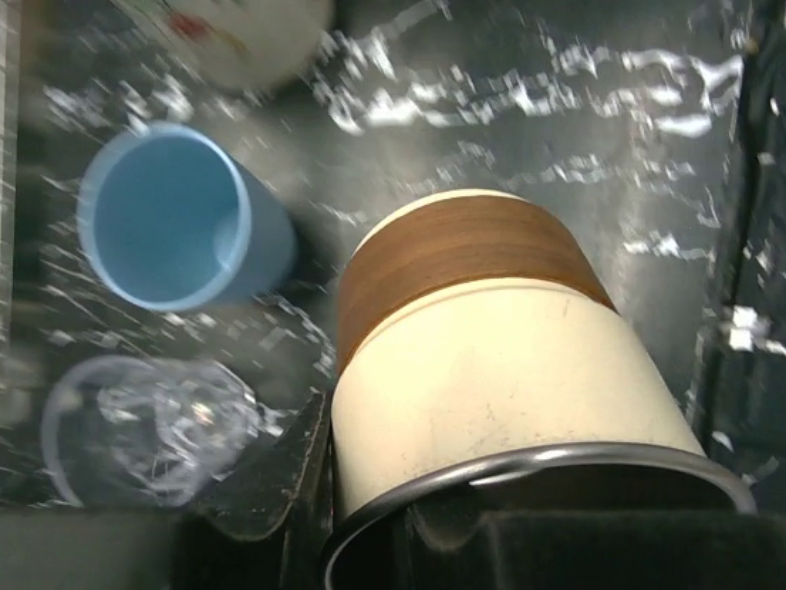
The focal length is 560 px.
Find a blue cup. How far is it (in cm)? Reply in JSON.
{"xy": [181, 231], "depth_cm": 30.6}
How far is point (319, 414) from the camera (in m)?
0.129
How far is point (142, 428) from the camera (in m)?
0.359
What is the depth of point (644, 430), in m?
0.084
